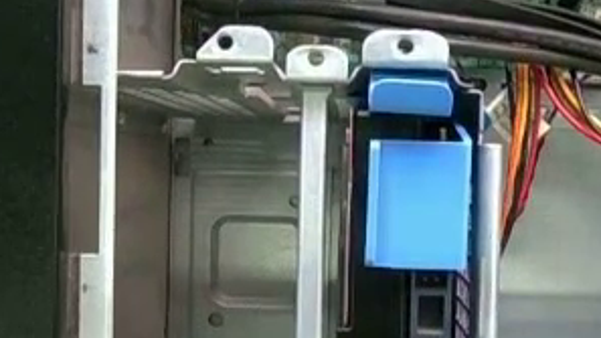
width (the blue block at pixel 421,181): 2.0 cm
